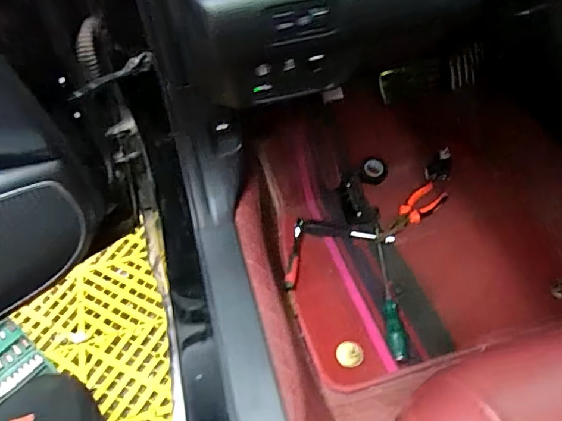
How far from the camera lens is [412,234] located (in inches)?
33.89

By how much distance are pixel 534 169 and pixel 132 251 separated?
946 millimetres

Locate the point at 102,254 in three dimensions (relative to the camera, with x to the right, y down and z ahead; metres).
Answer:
(-0.463, 0.115, 1.200)

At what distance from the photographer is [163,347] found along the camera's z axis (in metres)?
1.02

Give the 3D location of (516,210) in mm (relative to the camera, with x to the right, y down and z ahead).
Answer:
(418, 1, 824)

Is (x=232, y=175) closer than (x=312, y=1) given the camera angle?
No

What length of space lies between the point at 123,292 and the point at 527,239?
35.05 inches

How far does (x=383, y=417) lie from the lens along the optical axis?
646mm

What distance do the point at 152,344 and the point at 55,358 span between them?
8.44 inches

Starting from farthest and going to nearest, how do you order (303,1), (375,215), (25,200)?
(375,215), (25,200), (303,1)

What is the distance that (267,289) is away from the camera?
0.68 metres

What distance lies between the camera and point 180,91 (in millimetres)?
727

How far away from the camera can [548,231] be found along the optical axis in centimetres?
78.4

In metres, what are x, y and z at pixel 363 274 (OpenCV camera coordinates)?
(0.150, 0.116, 0.841)

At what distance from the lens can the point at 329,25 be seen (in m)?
0.35

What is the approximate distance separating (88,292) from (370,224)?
0.71 meters

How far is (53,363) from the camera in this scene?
1.01 metres

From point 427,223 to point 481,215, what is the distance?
0.313 ft

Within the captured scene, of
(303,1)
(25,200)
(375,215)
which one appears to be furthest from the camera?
(375,215)

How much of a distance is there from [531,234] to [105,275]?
0.96 meters

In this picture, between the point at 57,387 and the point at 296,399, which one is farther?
the point at 57,387

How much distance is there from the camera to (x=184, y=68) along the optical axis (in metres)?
0.69

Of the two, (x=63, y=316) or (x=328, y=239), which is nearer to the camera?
(x=328, y=239)
